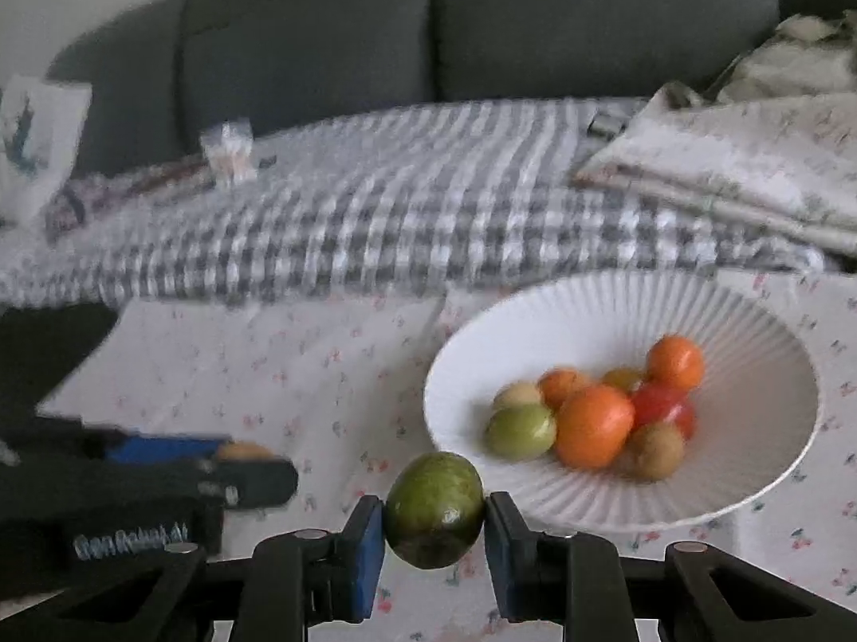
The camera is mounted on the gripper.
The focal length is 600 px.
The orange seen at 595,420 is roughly 3.6 centimeters across.
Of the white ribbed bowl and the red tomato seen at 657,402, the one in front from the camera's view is the red tomato.
